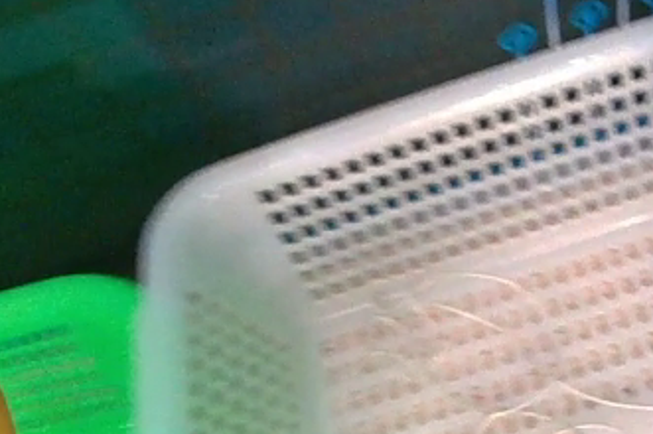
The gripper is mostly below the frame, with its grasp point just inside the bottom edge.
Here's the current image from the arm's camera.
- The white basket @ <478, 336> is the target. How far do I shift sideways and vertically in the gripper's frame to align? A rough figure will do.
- right 4 centimetres, down 18 centimetres
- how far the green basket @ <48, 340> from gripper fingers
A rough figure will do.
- approx. 31 centimetres
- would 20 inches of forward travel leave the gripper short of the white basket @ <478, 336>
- nope
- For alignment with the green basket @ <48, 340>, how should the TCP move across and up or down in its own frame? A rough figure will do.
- left 16 centimetres, down 17 centimetres
